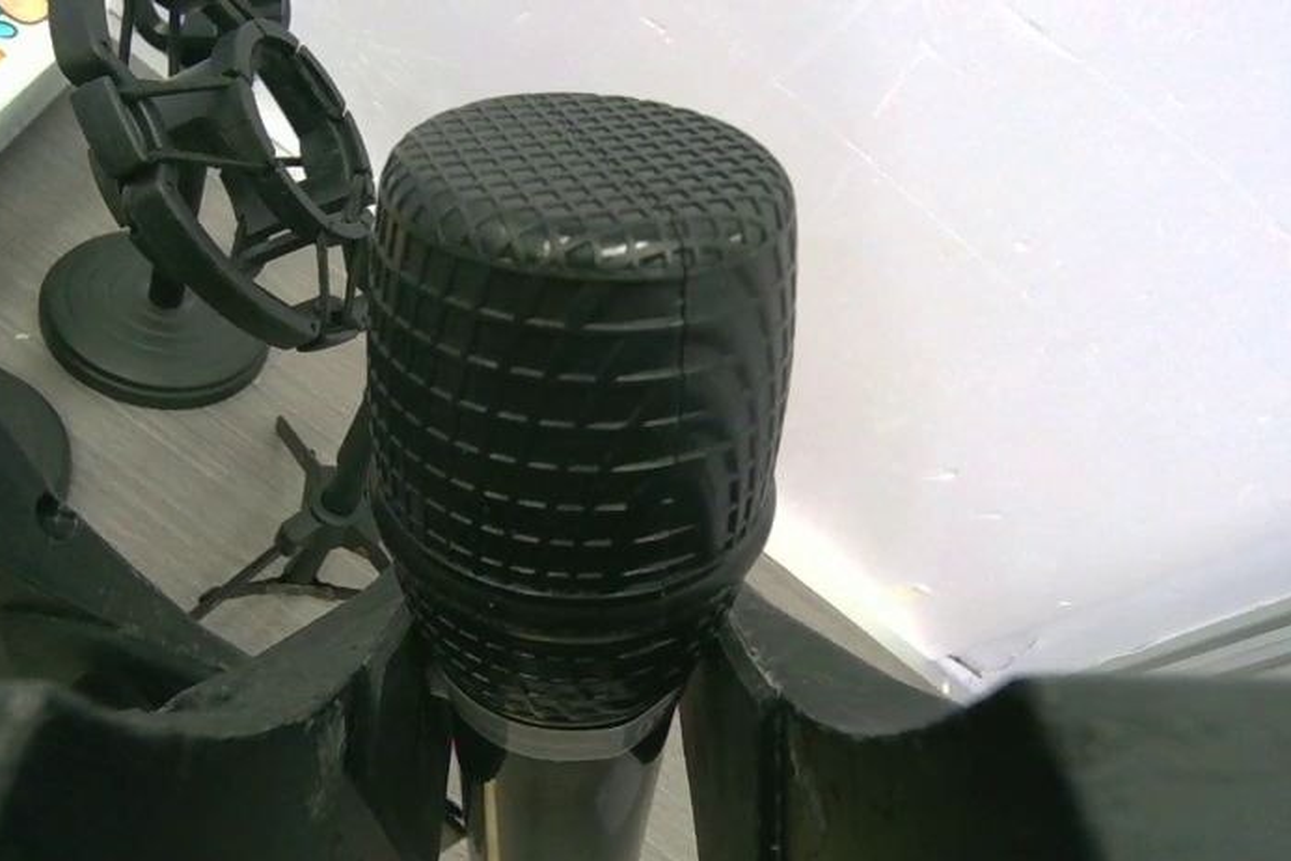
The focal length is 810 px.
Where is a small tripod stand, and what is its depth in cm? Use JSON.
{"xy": [328, 526], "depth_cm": 32.5}
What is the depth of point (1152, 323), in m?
0.42
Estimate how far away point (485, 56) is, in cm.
48.0
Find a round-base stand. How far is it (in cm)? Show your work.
Position in the image: (157, 353)
Edges: (51, 268), (220, 400)
Span in pixels = √((220 − 51)² + (400 − 268)²) = 214 px
Physical span ≈ 10.6 cm
Depth = focal length × physical span ÷ span in pixels = 810 × 10.6 ÷ 214 = 40.1 cm
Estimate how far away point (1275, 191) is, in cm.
36.2
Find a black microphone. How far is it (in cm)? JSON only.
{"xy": [585, 265], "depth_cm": 6.8}
